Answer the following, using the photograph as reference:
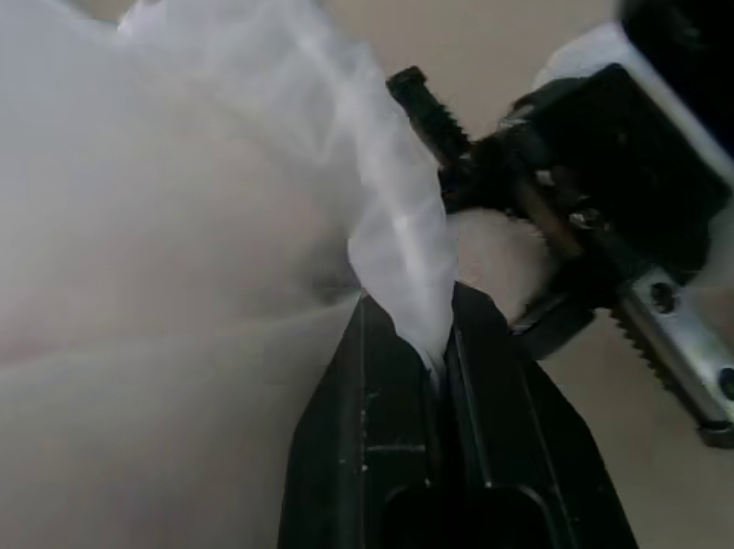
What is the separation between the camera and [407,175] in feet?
0.262

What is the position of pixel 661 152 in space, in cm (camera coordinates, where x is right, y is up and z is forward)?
(5.8, 2.4, 11.8)

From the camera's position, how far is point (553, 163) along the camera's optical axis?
0.405 feet

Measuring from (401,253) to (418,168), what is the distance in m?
0.013

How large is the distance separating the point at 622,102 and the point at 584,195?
2.0 centimetres

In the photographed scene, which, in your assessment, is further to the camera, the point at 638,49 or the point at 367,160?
the point at 638,49

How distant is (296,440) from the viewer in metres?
0.065

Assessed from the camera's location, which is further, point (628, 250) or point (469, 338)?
point (628, 250)

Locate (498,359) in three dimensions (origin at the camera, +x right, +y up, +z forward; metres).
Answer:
(0.015, -0.010, 0.069)

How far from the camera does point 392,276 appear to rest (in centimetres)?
7.7

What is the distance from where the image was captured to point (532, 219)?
0.132m

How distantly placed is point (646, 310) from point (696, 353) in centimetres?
1.2

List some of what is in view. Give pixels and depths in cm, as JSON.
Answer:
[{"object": "fabric", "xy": [392, 218], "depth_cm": 7.9}]

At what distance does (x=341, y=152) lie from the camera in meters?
0.090

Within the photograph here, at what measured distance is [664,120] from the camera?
0.385ft

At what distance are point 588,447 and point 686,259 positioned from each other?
75mm

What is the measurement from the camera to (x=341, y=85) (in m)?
0.087

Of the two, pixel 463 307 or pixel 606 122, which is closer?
pixel 463 307
